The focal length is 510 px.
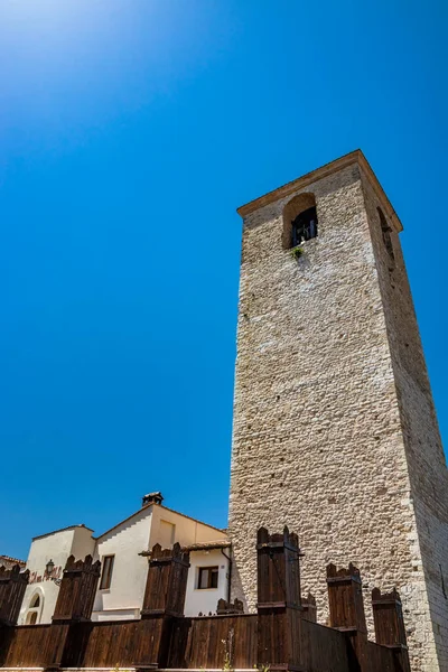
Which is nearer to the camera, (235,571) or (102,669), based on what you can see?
(102,669)

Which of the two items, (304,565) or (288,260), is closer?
(304,565)

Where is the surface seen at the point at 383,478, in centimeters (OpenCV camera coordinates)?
(338, 303, 1079)

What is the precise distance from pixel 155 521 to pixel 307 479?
5.37 meters

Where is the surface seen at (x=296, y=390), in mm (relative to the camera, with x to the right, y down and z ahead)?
(1883, 1416, 13266)

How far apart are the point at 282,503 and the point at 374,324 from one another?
5.00 metres

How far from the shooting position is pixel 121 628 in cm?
633

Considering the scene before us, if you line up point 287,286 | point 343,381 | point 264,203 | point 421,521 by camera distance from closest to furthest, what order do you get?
point 421,521, point 343,381, point 287,286, point 264,203

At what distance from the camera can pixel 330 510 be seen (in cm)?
1114

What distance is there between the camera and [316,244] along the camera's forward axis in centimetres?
1570

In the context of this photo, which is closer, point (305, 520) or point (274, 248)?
point (305, 520)

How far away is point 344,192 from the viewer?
16.4m

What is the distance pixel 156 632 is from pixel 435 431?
10160 millimetres

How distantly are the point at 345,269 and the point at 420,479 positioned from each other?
6.12 meters

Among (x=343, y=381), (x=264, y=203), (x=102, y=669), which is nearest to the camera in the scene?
(x=102, y=669)

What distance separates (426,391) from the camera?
47.2 ft

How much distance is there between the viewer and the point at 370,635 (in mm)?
9414

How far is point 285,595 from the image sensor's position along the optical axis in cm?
548

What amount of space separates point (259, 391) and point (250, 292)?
3.71m

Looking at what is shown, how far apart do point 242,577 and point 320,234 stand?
998cm

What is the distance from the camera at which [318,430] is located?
484 inches

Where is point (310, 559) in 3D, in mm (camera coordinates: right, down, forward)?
(1860, 4787, 10906)

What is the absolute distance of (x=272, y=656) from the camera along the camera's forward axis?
207 inches
